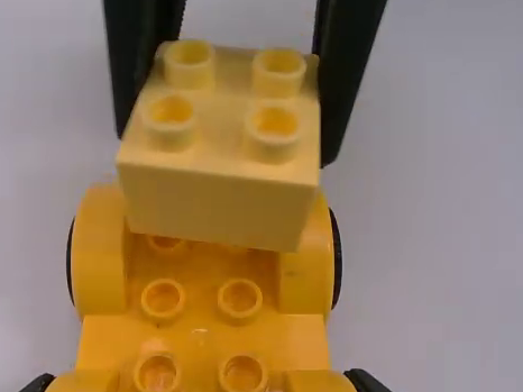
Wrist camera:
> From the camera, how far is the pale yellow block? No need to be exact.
Along the camera's viewing axis, the pale yellow block is 3 inches out.
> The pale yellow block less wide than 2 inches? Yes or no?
Yes
